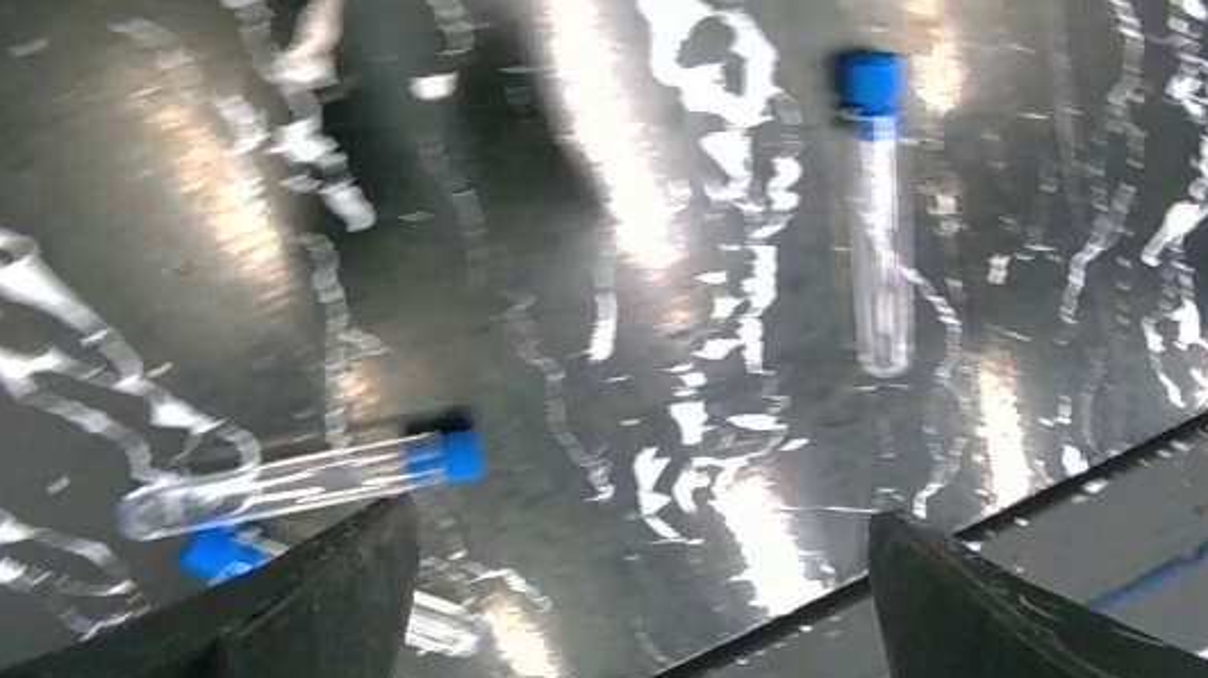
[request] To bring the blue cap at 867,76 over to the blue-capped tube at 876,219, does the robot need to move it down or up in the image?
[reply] down
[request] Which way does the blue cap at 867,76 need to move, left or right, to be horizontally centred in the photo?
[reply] left
